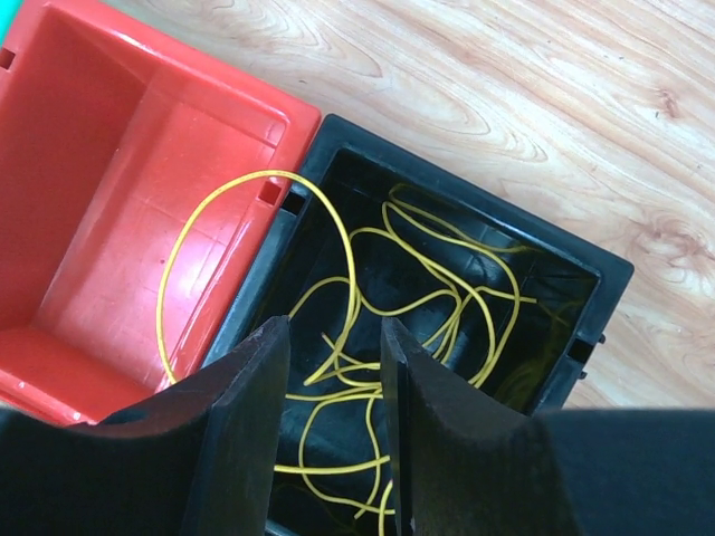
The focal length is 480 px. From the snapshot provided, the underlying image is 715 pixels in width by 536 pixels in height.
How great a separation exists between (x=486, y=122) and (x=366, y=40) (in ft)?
0.246

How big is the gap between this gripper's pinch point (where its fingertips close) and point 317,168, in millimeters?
57

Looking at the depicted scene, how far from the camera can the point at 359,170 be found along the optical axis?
186 millimetres

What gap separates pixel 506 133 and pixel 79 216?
225mm

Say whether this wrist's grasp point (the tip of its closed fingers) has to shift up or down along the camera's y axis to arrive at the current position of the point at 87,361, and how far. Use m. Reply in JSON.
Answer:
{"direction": "down", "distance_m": 0.030}

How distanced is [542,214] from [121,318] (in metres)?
0.224

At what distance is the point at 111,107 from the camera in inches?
9.08

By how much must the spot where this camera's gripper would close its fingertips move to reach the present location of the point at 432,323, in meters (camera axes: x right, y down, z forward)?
(0.045, 0.009, 0.092)

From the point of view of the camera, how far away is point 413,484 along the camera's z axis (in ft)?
0.249

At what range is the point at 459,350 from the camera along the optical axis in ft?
0.786

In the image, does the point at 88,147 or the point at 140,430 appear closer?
the point at 140,430

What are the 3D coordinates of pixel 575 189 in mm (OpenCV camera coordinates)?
(110, -40, 242)

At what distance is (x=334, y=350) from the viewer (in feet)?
0.772

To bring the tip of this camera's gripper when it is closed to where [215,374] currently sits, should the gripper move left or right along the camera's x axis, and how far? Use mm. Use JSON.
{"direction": "left", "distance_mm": 21}

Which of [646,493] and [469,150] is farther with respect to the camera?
[469,150]

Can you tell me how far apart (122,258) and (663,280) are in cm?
27.6

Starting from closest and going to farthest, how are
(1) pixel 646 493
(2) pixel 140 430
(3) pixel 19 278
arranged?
(1) pixel 646 493 → (2) pixel 140 430 → (3) pixel 19 278

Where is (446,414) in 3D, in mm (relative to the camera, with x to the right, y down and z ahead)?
(14, 23, 74)

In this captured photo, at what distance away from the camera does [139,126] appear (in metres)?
0.249

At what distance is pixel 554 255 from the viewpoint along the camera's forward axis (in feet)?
0.550

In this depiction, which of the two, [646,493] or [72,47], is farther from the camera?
[72,47]

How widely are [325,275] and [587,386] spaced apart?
14.2 centimetres

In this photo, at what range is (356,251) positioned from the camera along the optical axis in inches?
9.60

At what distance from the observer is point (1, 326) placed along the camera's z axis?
23.3 centimetres

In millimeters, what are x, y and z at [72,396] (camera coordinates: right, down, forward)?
(-130, 59, 215)

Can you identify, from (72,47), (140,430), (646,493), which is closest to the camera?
(646,493)

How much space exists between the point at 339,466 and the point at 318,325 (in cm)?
7.2
